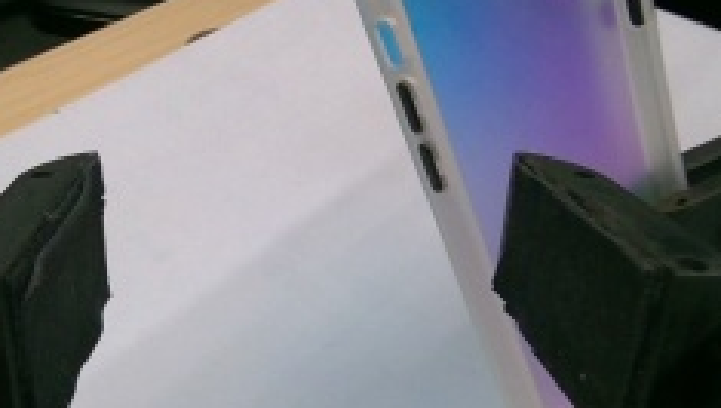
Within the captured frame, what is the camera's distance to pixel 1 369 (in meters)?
0.069

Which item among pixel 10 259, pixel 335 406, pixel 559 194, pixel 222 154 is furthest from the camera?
pixel 222 154

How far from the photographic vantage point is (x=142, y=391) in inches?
10.65

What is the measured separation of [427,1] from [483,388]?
0.200 m

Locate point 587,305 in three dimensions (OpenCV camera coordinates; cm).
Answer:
(2.7, 1.2, 8.6)

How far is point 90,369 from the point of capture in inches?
10.80

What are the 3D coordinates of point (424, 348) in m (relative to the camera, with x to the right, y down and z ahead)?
(0.027, 0.064, 0.301)

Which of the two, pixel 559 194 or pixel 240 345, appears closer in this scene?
pixel 559 194

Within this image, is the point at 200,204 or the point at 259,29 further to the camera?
the point at 259,29

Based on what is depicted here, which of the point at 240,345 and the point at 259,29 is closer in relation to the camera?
the point at 240,345

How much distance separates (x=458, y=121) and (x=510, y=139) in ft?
0.061

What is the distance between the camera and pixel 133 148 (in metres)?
0.378

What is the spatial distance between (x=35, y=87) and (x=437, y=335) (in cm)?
33.0

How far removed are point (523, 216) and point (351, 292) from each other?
0.739 feet

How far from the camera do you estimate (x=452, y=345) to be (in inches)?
11.99

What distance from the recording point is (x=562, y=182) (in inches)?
3.68

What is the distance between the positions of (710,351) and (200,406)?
0.745 ft

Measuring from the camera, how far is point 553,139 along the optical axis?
0.541 ft

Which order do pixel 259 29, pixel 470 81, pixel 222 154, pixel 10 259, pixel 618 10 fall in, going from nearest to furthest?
pixel 10 259 → pixel 470 81 → pixel 618 10 → pixel 222 154 → pixel 259 29

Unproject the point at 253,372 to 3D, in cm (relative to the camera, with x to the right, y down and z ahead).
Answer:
(-4.6, 7.3, 28.3)

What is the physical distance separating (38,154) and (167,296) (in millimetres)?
135

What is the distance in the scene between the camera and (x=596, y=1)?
0.533ft

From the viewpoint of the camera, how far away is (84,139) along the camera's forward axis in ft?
1.248
